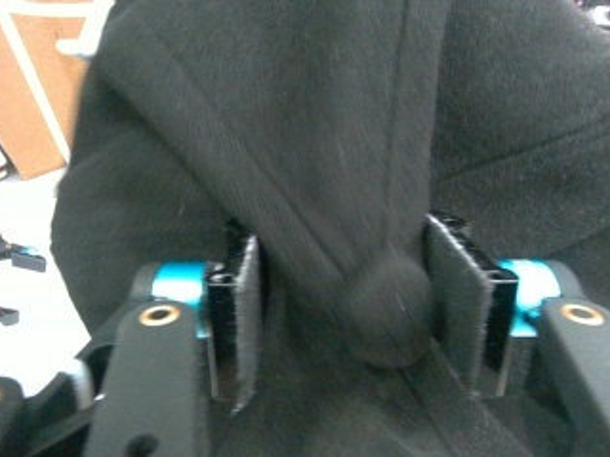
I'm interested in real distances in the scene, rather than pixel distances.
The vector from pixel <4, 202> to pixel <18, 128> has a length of 0.34 metres.
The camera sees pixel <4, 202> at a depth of 1.82 metres.
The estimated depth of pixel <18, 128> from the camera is 1.80 metres.
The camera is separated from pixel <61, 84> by 1.79 metres.
